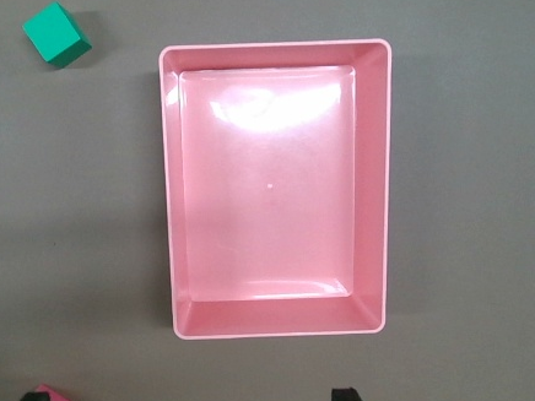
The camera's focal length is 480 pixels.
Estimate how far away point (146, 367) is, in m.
0.656
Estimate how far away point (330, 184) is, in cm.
61.4
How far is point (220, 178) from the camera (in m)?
0.614
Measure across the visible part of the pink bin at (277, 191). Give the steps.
Real size ≈ 32.7 cm
Opposite edges: (274, 44), (283, 334)
Size in pixels = sqrt((283 - 274)^2 + (334 - 44)^2) = 290 px
